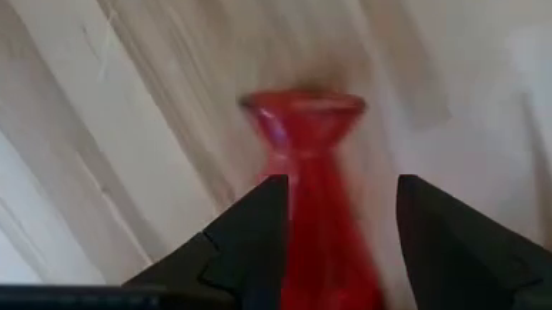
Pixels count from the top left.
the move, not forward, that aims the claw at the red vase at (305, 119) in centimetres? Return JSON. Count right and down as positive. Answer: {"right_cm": -1.1, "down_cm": -0.1}
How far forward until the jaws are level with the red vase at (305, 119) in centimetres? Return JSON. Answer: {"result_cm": 4.8}
